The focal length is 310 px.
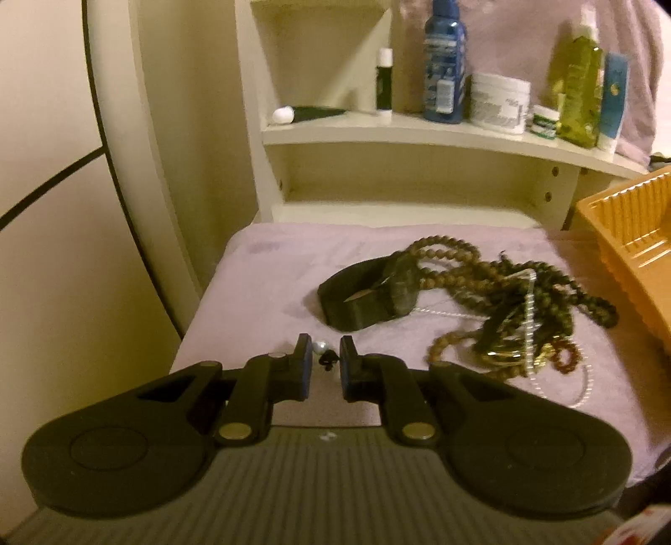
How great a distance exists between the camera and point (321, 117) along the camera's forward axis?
10.90 inches

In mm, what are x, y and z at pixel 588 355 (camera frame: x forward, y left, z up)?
(159, -184, -63)

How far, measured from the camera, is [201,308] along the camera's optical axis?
211mm

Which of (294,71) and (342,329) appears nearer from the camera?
(342,329)

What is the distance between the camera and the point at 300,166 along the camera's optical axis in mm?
362

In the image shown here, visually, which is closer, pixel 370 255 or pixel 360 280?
pixel 360 280

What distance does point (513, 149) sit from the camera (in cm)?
23.7

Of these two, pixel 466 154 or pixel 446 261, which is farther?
pixel 466 154

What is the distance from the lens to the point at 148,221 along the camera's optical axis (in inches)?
14.29

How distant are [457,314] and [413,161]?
216mm

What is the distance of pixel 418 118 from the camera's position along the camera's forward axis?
275 mm

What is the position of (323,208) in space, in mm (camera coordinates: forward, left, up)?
(337, 7, 62)

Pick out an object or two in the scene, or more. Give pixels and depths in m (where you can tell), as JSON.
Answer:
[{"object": "cream shelf", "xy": [419, 134], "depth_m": 0.241}, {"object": "lilac cloth", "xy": [268, 284], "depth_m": 0.228}, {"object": "white pearl string", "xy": [530, 319]}, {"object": "small pearl earring", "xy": [320, 346]}]

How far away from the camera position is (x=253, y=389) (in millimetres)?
77

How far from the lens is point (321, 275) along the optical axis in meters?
0.24

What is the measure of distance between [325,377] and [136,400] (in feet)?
0.39

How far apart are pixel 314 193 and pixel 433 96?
0.585ft

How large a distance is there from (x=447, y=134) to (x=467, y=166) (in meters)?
0.13
